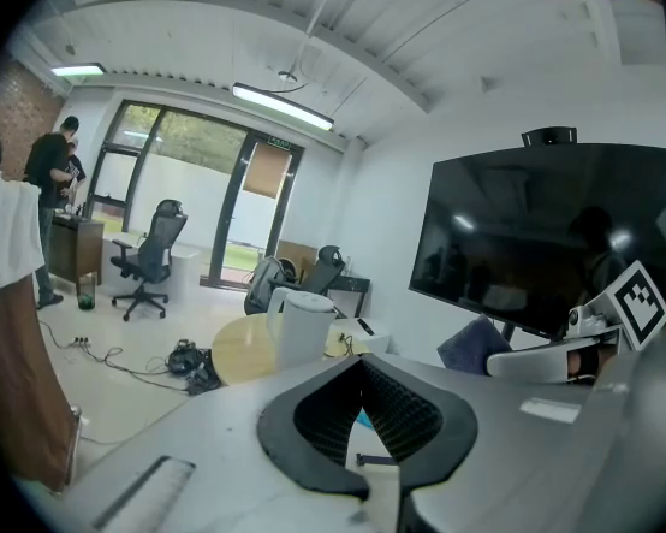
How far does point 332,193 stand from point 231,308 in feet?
7.498

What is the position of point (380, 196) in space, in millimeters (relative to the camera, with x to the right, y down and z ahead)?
(532, -799, 1929)

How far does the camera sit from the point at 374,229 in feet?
6.390

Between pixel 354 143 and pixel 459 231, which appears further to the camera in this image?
pixel 354 143

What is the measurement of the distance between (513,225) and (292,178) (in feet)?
9.926

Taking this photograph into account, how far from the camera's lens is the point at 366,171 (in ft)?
7.573

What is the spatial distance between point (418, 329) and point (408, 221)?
0.923 m

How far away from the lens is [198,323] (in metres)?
1.705

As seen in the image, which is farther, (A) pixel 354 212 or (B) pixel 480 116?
(A) pixel 354 212

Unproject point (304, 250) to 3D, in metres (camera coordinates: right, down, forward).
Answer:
(-0.433, -0.236, 2.769)

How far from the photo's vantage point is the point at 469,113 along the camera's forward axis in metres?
0.950

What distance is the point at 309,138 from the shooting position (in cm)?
257.9

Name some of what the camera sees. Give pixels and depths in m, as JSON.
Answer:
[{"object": "kettle", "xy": [301, 329], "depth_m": 0.443}]

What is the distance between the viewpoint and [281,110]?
5.312 feet

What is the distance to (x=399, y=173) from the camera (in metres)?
1.688

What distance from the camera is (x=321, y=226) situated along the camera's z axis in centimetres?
295.4

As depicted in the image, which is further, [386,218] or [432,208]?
[386,218]

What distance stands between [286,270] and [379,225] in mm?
1061
